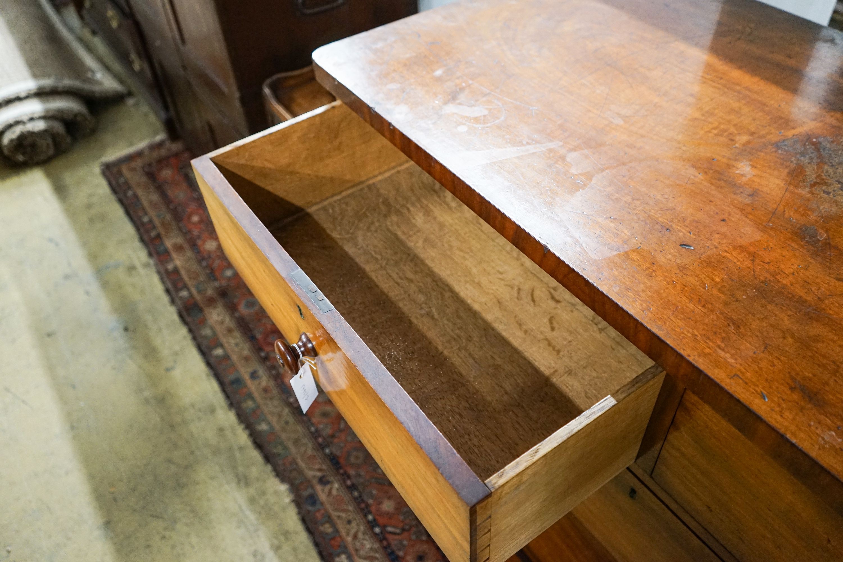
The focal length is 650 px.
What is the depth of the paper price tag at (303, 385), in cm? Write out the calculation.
Opposite edges: (299, 358), (305, 412)
True size ≈ 5.9 cm
Size in the image = √((305 − 299)² + (412 − 358)²) = 54 px
Depth = focal length × true size / size in the image = 650 × 5.9 / 54 = 71.0 cm
